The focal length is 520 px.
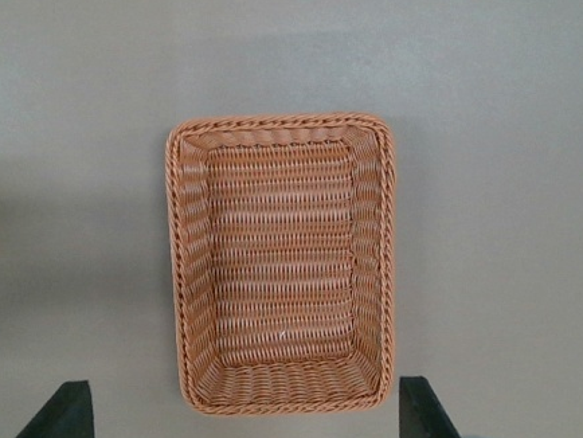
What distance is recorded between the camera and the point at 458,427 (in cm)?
68.5

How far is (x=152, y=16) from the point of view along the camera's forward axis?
579 mm

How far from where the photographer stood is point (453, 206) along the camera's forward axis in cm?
62.7

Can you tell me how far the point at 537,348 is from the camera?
665 millimetres

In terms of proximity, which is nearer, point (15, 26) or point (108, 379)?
point (15, 26)

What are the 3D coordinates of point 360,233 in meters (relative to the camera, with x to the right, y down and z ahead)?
(0.082, 0.016, 0.621)

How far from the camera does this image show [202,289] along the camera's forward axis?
0.63 m

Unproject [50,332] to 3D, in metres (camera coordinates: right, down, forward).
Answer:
(-0.303, 0.143, 0.650)

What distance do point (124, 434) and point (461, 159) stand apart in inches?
21.62

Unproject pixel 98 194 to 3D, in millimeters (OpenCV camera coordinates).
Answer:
(-232, -30, 618)

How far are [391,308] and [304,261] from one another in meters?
0.12

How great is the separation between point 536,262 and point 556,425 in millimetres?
223

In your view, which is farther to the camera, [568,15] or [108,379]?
[108,379]

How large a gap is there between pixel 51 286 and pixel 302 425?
14.26 inches

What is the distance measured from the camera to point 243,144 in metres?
0.60

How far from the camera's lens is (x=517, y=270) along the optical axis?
2.113 feet

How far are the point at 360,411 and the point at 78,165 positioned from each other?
18.33 inches

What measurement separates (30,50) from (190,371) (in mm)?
417

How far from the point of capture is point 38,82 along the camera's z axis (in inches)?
23.29

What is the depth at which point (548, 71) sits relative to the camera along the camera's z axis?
59.8 cm
